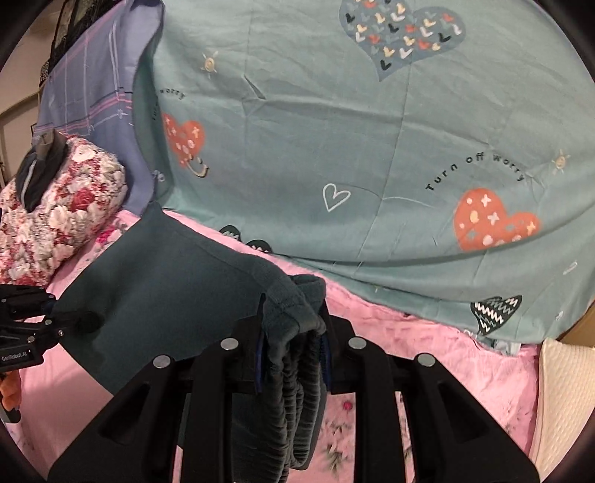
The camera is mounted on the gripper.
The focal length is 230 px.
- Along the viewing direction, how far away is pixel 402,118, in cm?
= 24.7
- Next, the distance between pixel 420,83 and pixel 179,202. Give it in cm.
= 57.3
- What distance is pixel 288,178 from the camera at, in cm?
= 36.4
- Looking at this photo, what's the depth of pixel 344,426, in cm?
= 24.3
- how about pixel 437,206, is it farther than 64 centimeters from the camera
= No
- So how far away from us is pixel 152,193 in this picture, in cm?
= 47.2
